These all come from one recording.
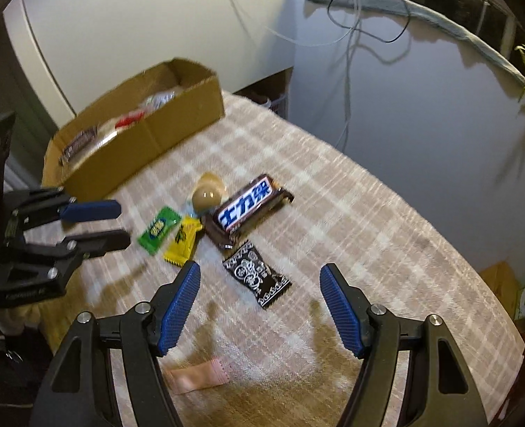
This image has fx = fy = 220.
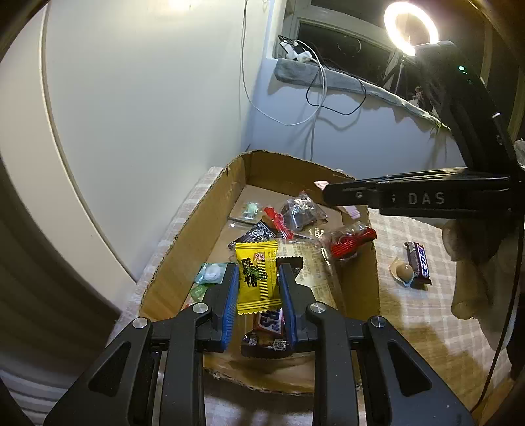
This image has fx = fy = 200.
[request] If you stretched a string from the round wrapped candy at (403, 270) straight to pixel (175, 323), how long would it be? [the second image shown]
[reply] approximately 0.281m
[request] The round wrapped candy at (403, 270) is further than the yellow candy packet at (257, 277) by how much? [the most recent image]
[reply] approximately 0.101m
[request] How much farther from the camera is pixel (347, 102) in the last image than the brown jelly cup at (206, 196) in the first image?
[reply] 0.341m
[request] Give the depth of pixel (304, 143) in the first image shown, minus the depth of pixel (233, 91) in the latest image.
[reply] -0.130m
